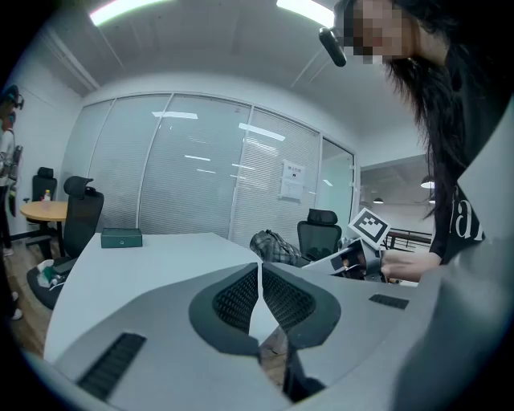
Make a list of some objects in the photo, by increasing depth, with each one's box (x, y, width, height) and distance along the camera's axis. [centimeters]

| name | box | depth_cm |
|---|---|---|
| plaid fabric bag | [250, 230, 51, 35] | 23.4 |
| black office chair | [297, 209, 45, 52] | 114.2 |

